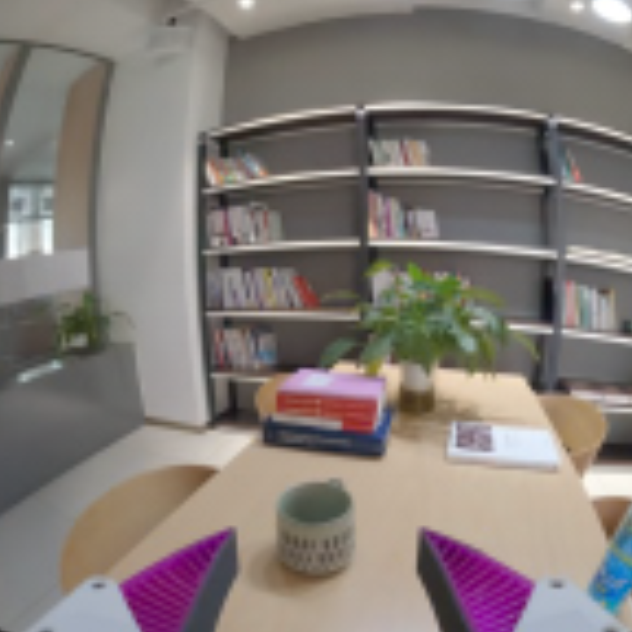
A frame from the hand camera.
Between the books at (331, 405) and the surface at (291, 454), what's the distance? Close to 12.6 cm.
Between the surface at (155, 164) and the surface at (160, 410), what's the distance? Close to 178.6 cm.
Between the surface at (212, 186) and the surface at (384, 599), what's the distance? Close to 248.3 cm.
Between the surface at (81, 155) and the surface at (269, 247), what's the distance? Close to 203.7 cm.
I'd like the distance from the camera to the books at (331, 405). It's about 73.0 cm away.
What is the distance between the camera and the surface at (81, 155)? Around 261.8 cm.
